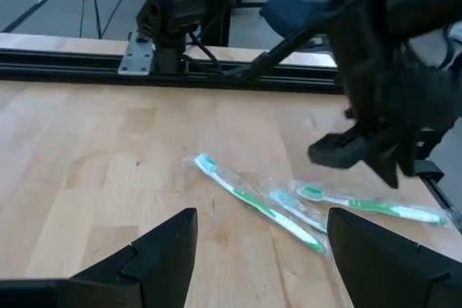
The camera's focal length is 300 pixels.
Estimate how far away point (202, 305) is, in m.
0.257
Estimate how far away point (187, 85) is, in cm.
51.0
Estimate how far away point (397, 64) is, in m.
0.254
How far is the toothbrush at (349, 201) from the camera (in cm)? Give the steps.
Real span ≈ 18.2 cm
Endpoints: (297, 190), (444, 222)
Span in pixels = √((444 - 297)² + (222 - 190)²) = 150 px
Depth = focal length · real span / span in pixels = 300 · 18.2 / 150 = 36.4 cm
